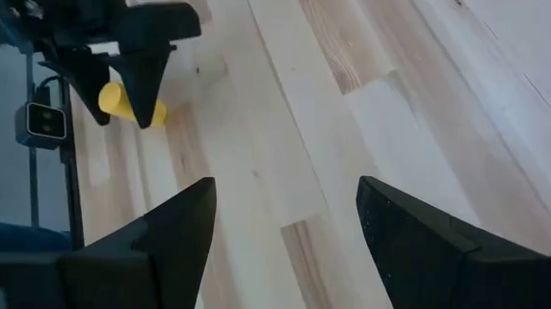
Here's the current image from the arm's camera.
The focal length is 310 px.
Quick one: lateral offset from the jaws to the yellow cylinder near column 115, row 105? 141 mm to the left to line up with the yellow cylinder near column 115, row 105.
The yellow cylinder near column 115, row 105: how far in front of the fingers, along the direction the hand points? 180 mm forward.
